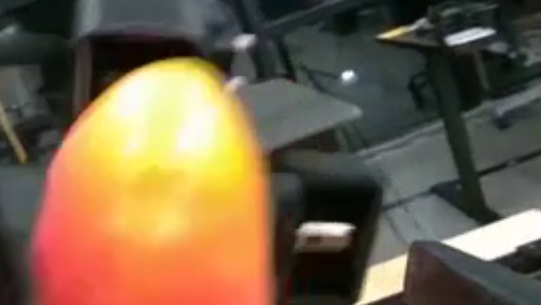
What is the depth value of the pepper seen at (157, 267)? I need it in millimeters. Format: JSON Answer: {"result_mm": 106}
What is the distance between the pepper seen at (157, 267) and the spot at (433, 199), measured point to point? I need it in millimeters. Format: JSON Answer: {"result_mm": 3231}
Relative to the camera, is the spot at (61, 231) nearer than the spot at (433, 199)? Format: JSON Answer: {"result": true}
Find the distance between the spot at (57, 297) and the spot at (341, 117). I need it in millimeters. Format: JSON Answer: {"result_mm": 971}
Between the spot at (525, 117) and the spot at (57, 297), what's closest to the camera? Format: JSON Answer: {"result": "spot at (57, 297)"}
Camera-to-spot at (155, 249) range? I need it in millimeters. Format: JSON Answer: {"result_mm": 106}
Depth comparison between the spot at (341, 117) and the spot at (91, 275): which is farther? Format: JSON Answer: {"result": "spot at (341, 117)"}
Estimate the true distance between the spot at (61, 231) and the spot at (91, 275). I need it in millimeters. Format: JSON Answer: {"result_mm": 12}
